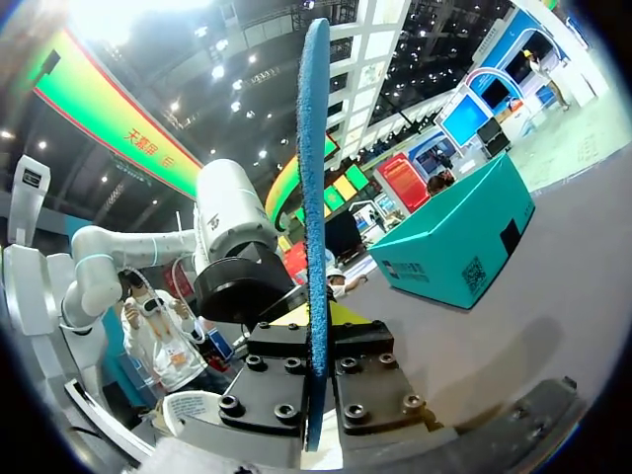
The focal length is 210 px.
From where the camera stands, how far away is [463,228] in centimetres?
25.2

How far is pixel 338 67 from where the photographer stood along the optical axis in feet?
16.326

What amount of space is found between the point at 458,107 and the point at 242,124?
23.094ft

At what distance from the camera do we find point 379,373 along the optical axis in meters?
0.060

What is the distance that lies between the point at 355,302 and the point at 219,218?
0.596 meters

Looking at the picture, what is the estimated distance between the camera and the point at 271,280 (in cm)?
18.0

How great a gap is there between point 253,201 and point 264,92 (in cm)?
651.8

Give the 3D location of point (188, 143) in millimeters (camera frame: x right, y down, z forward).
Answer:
(-4031, -2553, 5079)

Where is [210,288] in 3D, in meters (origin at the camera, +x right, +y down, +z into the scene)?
(-0.085, 0.048, 0.142)

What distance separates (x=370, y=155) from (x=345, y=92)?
2947 mm

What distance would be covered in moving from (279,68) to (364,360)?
667.8cm

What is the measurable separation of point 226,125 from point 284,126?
2.099 meters

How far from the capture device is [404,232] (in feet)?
2.027

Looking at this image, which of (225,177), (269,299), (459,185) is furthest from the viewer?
(459,185)

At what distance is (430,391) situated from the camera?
6.06 inches

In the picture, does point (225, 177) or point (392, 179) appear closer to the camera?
point (225, 177)

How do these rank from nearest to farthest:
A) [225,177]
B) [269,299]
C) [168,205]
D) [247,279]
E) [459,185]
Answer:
1. [247,279]
2. [269,299]
3. [225,177]
4. [459,185]
5. [168,205]

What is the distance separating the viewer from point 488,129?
12.064 feet

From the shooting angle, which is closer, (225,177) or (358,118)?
(225,177)

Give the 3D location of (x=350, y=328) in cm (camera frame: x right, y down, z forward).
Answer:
(1.3, 4.4, 8.3)

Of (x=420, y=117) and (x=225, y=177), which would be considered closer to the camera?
(x=225, y=177)

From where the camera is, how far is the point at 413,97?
723.6 cm

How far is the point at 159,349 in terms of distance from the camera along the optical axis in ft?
2.686
